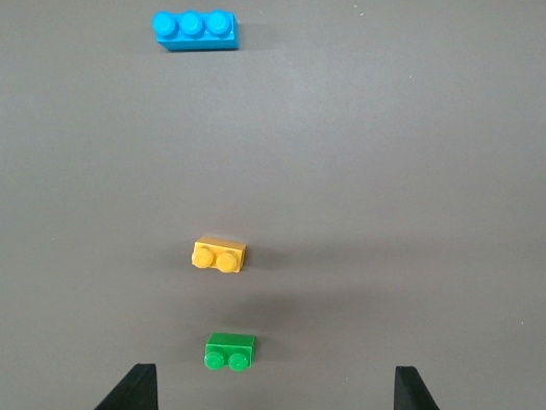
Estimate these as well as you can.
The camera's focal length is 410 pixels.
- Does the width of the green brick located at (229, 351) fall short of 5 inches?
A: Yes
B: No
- A
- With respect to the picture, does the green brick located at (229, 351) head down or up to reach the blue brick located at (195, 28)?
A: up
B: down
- A
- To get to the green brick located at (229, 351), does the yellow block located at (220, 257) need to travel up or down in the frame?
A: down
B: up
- A
